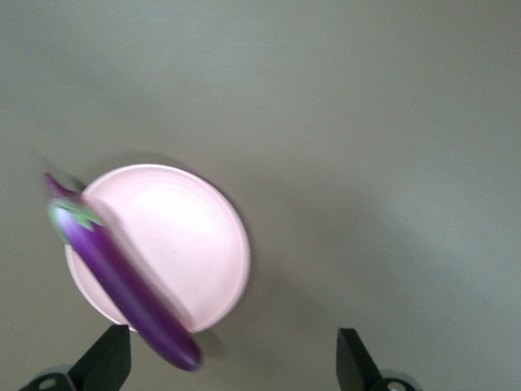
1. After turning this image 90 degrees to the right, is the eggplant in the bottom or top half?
top
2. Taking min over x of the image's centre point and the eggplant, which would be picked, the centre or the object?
the object
